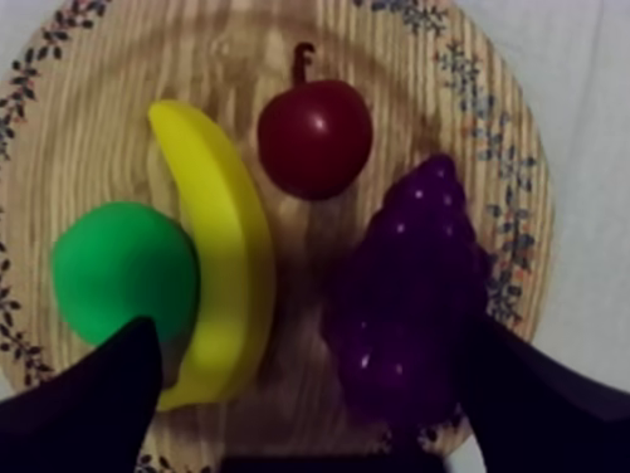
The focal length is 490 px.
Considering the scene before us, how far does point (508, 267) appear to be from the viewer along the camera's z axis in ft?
0.740

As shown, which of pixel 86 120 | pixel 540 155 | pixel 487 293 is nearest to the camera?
pixel 487 293

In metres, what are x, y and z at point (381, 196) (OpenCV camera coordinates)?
(0.033, -0.020, 0.239)

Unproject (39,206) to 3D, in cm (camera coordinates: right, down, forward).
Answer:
(-15.6, -1.7, 24.4)

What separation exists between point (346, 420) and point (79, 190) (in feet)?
0.625

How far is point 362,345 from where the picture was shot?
201 millimetres

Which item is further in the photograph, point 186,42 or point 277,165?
point 186,42

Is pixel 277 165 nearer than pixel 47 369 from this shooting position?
Yes

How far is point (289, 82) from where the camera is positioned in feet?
0.781

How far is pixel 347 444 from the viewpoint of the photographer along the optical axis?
0.788 feet

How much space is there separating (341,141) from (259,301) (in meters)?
0.077

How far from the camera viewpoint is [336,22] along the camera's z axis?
0.231m

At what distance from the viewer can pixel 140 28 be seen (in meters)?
0.239

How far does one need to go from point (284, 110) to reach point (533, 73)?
13.9 cm

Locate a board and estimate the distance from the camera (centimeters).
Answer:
[68, 101], 24.1 centimeters

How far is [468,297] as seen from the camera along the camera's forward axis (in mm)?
189

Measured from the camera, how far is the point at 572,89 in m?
0.231

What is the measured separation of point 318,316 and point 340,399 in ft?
0.149
